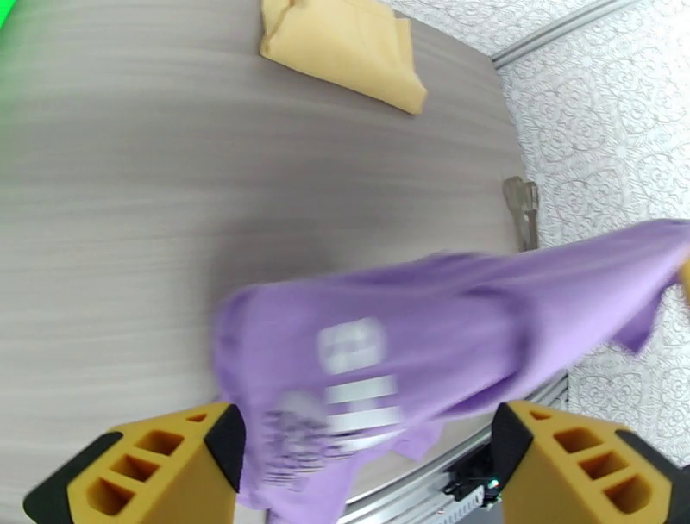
further back: the small metal bracket seen at (x=521, y=203) or the table seen at (x=328, y=142): The small metal bracket.
the shirt seen at (x=414, y=336) depth estimate: 0.170 m.
farther one between the point at (x=288, y=40) and the point at (x=471, y=188): The point at (x=471, y=188).
the point at (x=609, y=378) depth: 0.596 m.
depth reading for the point at (x=347, y=228): 0.406 m.
farther from viewpoint the point at (x=270, y=190) vs the point at (x=238, y=462): The point at (x=270, y=190).
